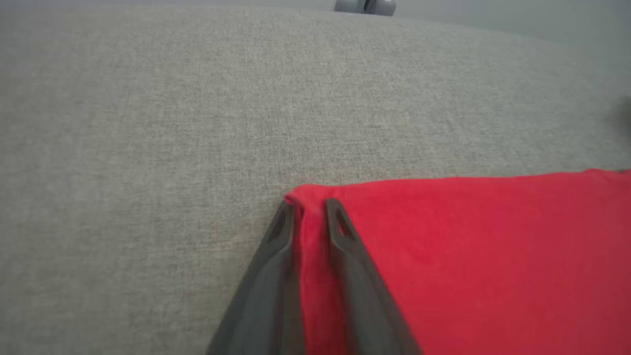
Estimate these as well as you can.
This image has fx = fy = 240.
In three-dimensional space, how far apart are the point at (88, 39) and the table at (197, 99)? Use a full sentence.
In the real scene, the point at (88, 39) and the table at (197, 99) are separated by 8.1 cm, point to point.
In three-dimensional space, how far apart are the garment at (468, 257) and the point at (89, 292)? Use a full sentence.
In the real scene, the garment at (468, 257) and the point at (89, 292) are separated by 14.2 cm, point to point.
In three-dimensional space, how far apart are the point at (491, 323) and the point at (291, 68)? Use a full sentence.
In the real scene, the point at (491, 323) and the point at (291, 68) are separated by 15.5 cm, point to point.
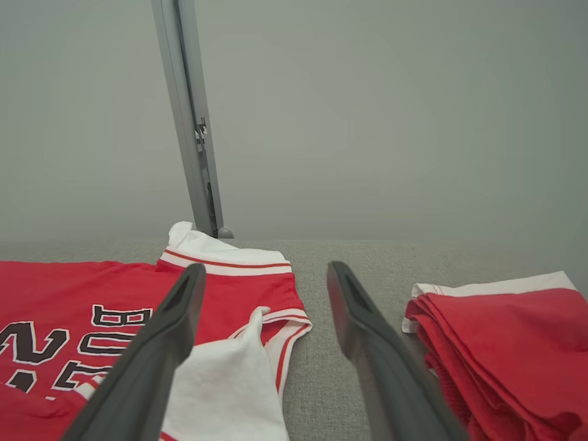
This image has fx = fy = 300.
In three-dimensional space, how far apart are the white sleeve at (233, 368) and the point at (240, 127)? Use a full sentence.
In the real scene, the white sleeve at (233, 368) and the point at (240, 127) are separated by 54.7 cm, point to point.
In three-dimensional space, how far apart are the point at (40, 264) and the point at (60, 213)? Use a full sentence.
In the real scene, the point at (40, 264) and the point at (60, 213) are separated by 48.5 cm, point to point.
In three-dimensional space, how far apart are the point at (5, 128) and the point at (497, 223)? Use a full sentence.
In the real scene, the point at (5, 128) and the point at (497, 223) are separated by 112.8 cm, point to point.
